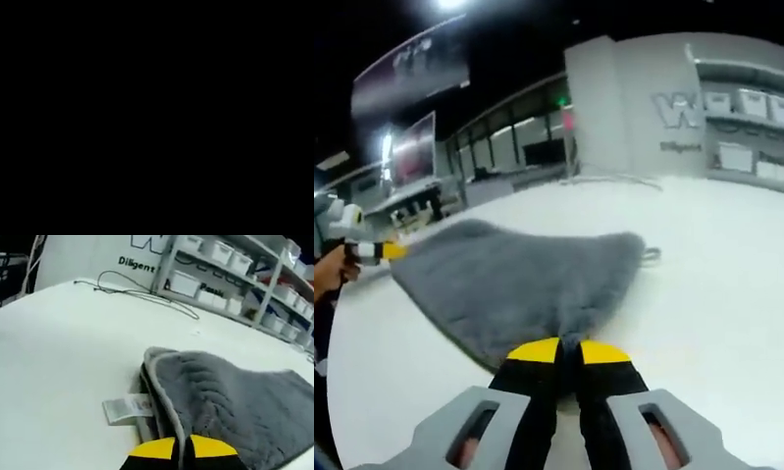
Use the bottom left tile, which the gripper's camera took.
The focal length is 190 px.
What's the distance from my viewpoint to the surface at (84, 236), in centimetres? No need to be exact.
~216 centimetres

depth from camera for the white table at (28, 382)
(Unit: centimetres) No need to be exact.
~15 centimetres

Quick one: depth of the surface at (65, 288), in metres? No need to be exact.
~0.58 metres

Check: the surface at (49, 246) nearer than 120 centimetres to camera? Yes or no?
No

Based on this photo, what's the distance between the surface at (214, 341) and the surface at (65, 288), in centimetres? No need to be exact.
~53 centimetres

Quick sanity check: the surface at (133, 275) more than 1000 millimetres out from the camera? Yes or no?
Yes

